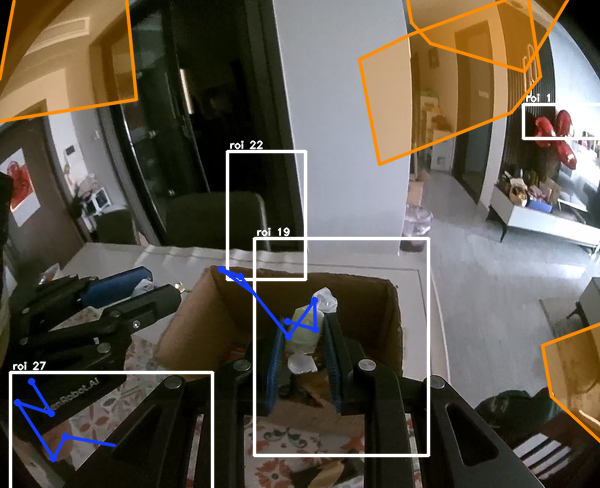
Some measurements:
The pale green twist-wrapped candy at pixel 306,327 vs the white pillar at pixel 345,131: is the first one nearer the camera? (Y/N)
Y.
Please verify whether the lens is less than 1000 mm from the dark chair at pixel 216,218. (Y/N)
Y.
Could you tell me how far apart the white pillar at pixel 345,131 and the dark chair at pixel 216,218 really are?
771 mm.
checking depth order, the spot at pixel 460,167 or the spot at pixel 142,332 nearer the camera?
The spot at pixel 142,332.
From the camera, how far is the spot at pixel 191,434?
52 mm.
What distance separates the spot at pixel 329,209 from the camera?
1296 mm.
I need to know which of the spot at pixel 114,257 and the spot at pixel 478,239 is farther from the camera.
The spot at pixel 478,239.
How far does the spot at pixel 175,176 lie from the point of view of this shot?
1467 mm.
